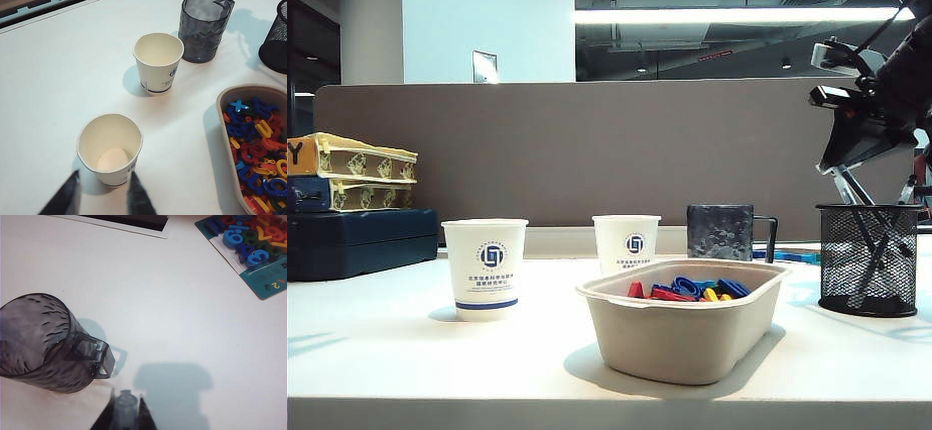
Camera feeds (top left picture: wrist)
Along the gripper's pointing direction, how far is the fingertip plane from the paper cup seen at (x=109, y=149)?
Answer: around 8.3 in
